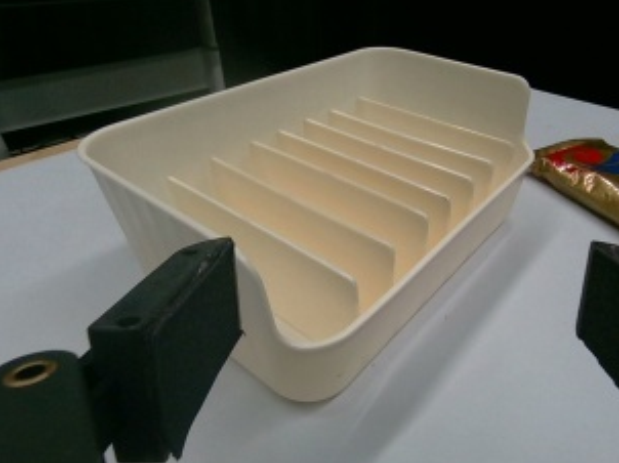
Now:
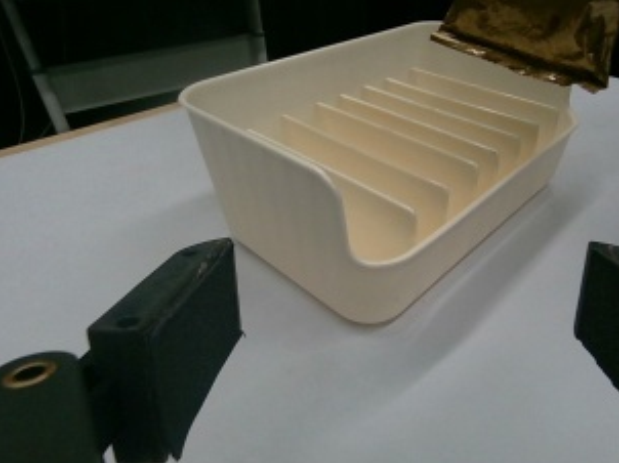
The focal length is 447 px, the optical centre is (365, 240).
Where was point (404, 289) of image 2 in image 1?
[348, 365]
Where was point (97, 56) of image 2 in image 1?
[37, 71]
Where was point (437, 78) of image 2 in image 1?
[386, 109]
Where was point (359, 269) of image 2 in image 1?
[294, 352]
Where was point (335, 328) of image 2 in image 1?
[272, 409]
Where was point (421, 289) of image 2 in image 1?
[369, 358]
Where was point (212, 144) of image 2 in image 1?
[120, 203]
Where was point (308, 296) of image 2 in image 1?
[242, 368]
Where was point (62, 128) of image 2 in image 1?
out of view
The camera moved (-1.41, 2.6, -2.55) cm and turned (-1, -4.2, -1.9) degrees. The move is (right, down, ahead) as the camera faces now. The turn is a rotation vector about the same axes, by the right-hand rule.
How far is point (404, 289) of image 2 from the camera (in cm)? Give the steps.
Match in image 1: (348, 365)
Lens distortion: small
With the camera's turn undone = (348, 365) rotated by (1, 4.2, 1.9) degrees = (377, 356)
Parallax in y = 356 - 289 = 67 px
Pixels from centre = 356 - 240 = 116 px
Depth = (focal length * move down - pixels from centre * move ahead) / parallax = (447 * 2.6 - 116 * (-2.55)) / 67 = (1162.2 - (-295.8)) / 67 = 1458 / 67 = 21.8 cm
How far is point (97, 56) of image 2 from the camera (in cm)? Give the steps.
Match in image 1: (37, 71)
Lens distortion: small
With the camera's turn undone = (37, 71) rotated by (1, 4.2, 1.9) degrees = (88, 61)
Parallax in x = 88 - 97 = -9 px, too small to triangulate
Depth by eye ≈ 150.5 cm
